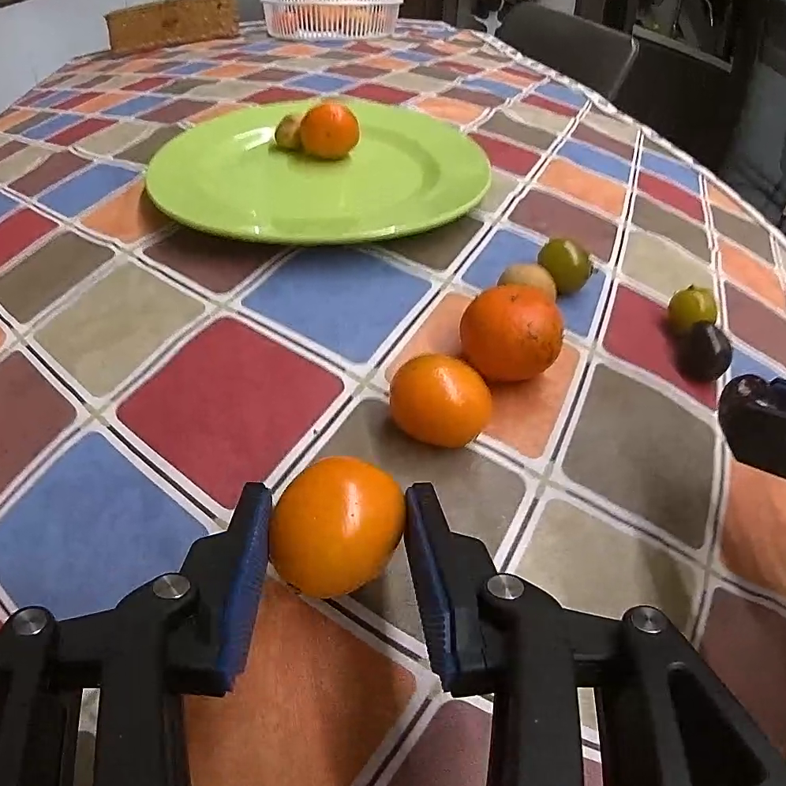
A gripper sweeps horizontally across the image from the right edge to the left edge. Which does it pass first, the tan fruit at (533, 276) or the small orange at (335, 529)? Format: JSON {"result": "the tan fruit"}
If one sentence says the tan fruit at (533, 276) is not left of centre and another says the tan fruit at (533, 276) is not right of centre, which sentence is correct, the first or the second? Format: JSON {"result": "the first"}
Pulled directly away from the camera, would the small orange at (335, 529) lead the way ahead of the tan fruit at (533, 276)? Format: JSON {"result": "no"}
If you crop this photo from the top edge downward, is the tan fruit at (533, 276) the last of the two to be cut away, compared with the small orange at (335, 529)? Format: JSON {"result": "no"}
